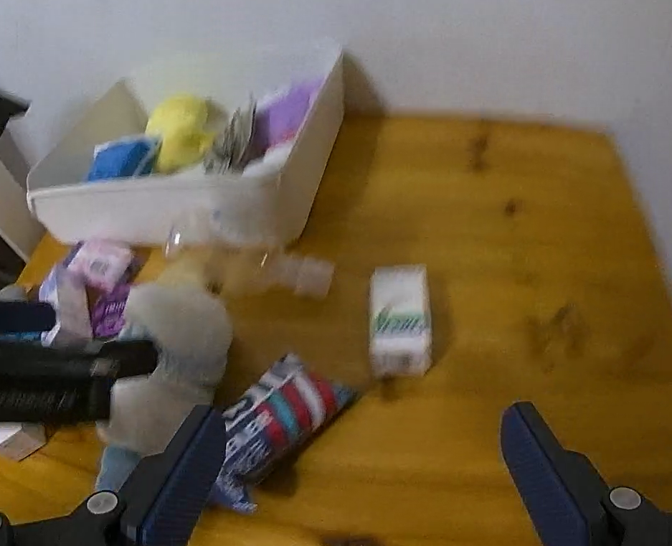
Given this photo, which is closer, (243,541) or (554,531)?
(554,531)

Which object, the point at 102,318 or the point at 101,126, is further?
the point at 101,126

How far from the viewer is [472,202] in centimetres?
37.3

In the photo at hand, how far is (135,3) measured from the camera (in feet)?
1.498

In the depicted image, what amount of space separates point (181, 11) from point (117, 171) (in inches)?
8.91

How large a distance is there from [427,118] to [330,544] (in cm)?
42.6

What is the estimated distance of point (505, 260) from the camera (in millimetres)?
328

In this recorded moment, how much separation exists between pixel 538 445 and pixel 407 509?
0.172 metres

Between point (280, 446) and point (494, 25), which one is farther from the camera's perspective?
point (494, 25)

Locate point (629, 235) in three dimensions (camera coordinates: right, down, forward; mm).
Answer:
(252, -34, 323)

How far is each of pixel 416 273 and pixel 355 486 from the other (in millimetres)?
143

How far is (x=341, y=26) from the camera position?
0.453 meters

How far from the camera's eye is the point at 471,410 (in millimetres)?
260

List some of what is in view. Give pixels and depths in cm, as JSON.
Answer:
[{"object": "small white box", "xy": [399, 321], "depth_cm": 27.3}]

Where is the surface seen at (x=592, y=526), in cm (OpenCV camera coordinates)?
(4.6, 4.6, 6.1)

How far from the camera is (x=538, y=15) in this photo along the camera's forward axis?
1.268 ft

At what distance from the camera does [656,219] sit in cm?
53.5

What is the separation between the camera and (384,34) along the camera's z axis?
1.475 ft
